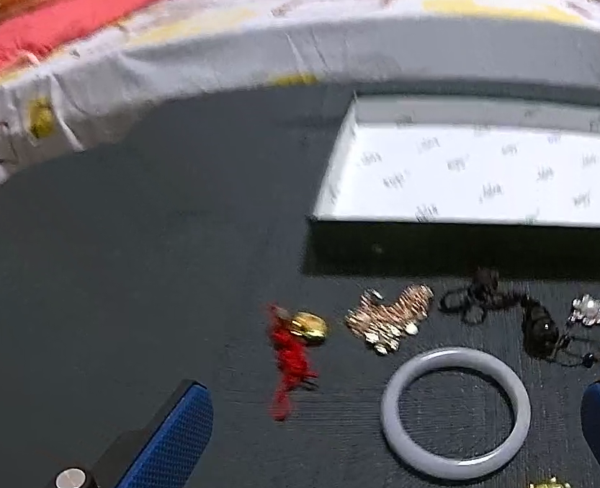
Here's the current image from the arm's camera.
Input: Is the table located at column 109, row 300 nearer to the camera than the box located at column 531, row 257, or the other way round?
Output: box
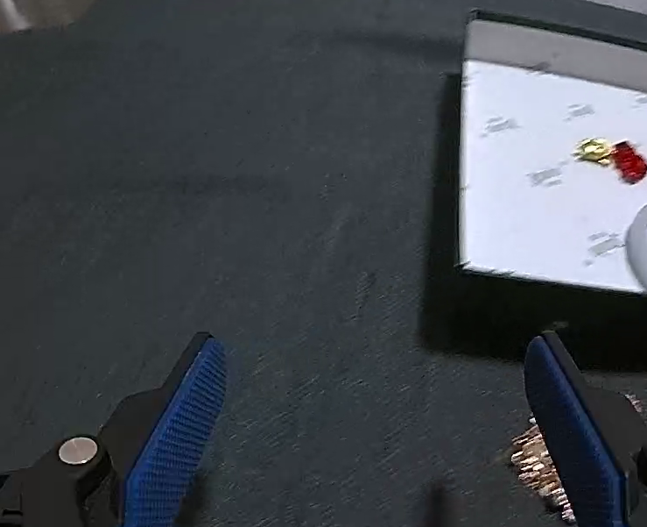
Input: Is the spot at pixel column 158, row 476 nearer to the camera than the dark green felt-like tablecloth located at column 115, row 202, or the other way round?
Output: spot at pixel column 158, row 476
